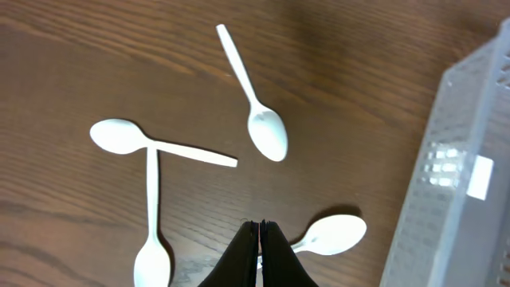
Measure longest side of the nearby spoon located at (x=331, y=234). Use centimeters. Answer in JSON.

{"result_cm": 6.1}

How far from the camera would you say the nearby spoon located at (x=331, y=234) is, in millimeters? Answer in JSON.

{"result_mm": 266}

